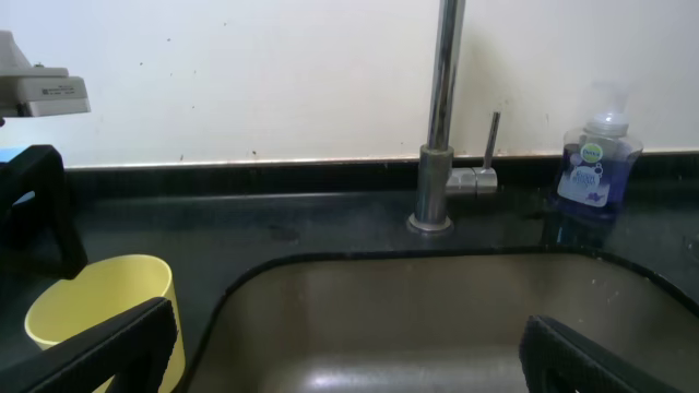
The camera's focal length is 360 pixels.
What's the spacing between the jaw tips and the soap bottle at (595, 164)? 426 mm
Work out how far the gripper fingertips are from the yellow cup at (104, 306). 230 mm
From fingertips to the tap at (438, 130), what's the distance? 305 mm
